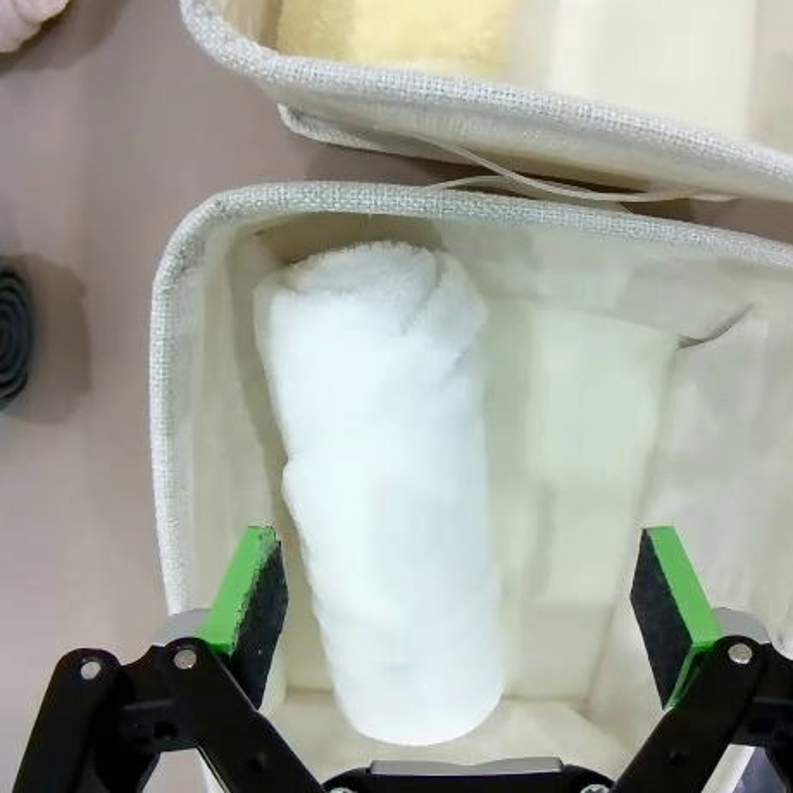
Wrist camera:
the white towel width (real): 7.4 centimeters.
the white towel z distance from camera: 21.1 centimeters.
